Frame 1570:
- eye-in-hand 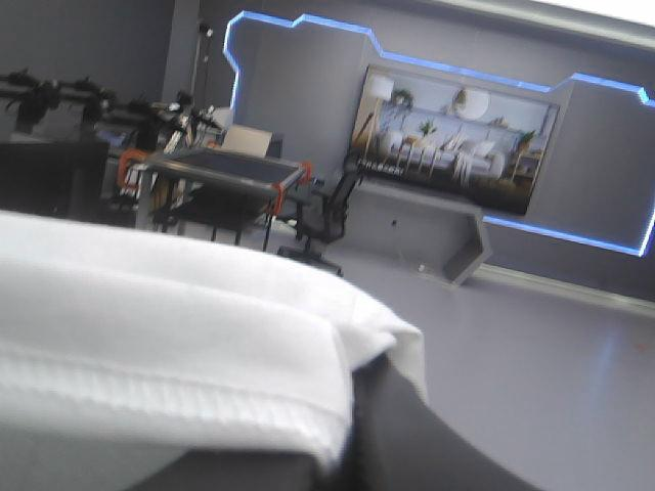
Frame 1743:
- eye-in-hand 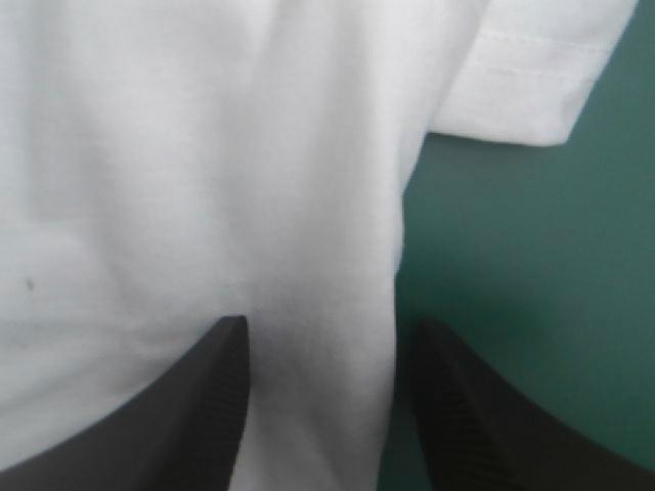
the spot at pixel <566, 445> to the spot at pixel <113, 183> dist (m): 0.1
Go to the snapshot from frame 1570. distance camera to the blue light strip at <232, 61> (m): 3.5
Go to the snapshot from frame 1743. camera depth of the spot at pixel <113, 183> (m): 0.1
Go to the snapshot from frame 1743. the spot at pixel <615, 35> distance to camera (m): 0.1
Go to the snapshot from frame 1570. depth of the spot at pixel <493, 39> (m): 3.2
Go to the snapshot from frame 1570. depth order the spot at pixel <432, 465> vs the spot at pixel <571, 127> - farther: spot at pixel <571, 127>
